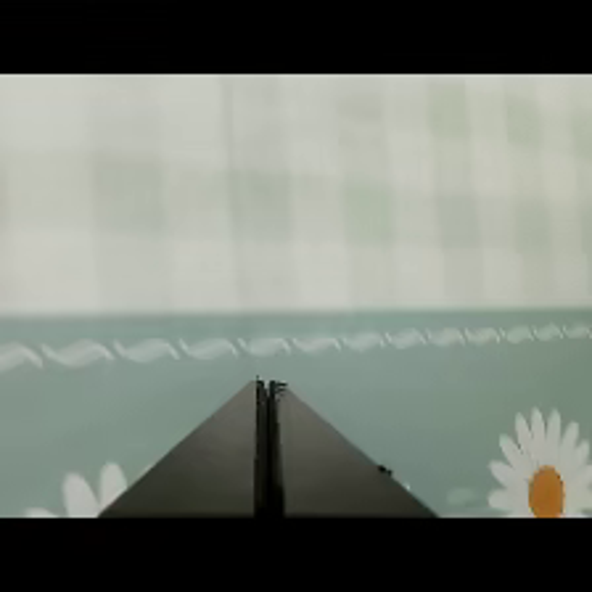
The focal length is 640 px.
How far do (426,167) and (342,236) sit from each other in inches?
3.57

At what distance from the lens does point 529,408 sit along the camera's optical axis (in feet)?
1.54

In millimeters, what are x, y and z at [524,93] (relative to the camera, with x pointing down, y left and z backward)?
(-166, -194, -495)

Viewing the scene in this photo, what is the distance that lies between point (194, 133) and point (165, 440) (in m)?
0.17

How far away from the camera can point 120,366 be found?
12.75 inches

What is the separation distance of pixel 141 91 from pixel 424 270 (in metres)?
0.21

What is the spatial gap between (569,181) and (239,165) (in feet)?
0.98

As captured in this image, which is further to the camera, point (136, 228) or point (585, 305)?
point (585, 305)

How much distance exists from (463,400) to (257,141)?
0.733 feet

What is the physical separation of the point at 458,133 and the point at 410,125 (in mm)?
45

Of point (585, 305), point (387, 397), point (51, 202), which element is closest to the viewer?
point (51, 202)

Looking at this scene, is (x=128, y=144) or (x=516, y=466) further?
(x=516, y=466)

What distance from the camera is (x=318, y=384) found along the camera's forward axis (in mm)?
381

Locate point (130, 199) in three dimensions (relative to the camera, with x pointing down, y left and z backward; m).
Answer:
(-0.056, 0.076, -0.333)

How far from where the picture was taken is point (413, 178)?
43.1 centimetres

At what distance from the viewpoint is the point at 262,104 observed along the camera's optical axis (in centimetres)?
37.7

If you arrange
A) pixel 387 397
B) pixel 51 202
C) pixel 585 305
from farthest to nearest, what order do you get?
pixel 585 305
pixel 387 397
pixel 51 202

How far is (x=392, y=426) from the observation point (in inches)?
15.93

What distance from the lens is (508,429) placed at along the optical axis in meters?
0.46

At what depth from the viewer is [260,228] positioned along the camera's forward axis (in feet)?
1.21

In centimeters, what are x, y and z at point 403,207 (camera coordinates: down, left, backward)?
(-6.6, -8.5, -42.4)

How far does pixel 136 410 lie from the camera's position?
1.069 feet
